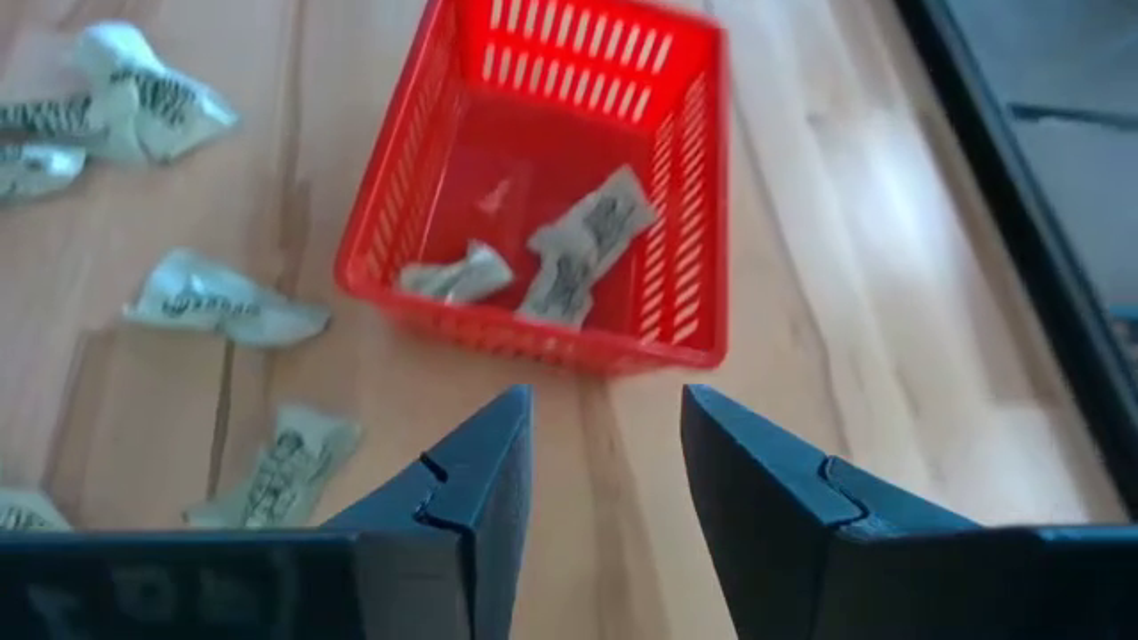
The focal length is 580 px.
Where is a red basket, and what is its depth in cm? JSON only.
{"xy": [559, 89], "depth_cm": 25.9}
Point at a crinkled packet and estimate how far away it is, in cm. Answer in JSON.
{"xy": [200, 296], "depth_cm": 19.2}
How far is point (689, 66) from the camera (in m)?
0.241
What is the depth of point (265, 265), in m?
0.208
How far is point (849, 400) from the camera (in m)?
0.241
